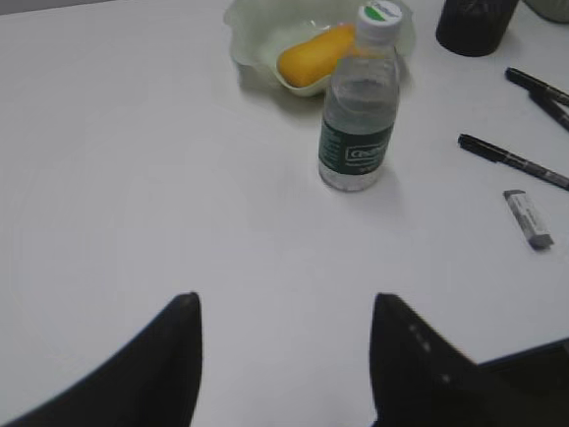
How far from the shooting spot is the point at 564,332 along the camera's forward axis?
37.8 cm

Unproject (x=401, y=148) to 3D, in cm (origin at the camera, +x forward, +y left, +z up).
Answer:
(48.9, -11.8, 6.6)

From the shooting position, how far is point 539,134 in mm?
506

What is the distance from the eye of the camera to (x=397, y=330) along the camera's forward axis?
9.8 cm

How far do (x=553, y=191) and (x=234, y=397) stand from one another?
0.344m

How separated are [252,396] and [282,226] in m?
0.146

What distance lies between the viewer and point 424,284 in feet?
1.301

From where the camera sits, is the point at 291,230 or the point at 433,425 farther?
the point at 291,230

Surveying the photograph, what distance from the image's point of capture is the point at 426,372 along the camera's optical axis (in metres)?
0.083

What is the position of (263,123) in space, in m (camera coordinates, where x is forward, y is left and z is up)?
(0.505, 0.022, 0.095)

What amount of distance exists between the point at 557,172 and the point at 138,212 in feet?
1.310

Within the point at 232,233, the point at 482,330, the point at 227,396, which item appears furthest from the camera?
the point at 232,233

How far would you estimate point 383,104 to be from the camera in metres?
0.375

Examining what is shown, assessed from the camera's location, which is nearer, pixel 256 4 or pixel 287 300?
pixel 287 300

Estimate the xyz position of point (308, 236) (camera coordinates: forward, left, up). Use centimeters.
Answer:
(42.1, -2.0, -2.0)

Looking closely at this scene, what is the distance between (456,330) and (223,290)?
0.181m

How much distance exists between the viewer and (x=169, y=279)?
15.45 inches

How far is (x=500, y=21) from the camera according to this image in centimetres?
55.0

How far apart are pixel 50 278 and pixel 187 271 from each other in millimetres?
109

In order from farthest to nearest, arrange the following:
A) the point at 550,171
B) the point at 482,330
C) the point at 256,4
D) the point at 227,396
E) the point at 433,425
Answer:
the point at 256,4
the point at 550,171
the point at 482,330
the point at 227,396
the point at 433,425

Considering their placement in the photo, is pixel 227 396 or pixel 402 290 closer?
pixel 227 396

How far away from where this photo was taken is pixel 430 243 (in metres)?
0.421

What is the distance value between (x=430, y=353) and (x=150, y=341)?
5.2 cm
